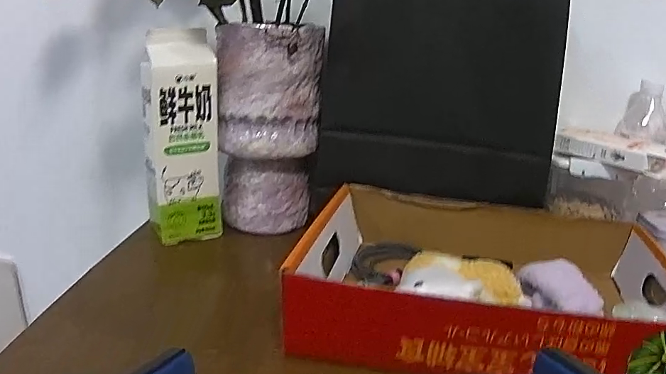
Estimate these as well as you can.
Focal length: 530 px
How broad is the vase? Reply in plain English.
Somewhere near 10.9 cm.
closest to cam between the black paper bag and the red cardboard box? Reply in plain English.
Should be the red cardboard box.
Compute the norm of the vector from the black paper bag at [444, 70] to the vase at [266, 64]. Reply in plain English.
That's roughly 18.5 cm.
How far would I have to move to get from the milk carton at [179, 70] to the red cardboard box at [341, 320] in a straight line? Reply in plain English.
They're about 31.6 cm apart.
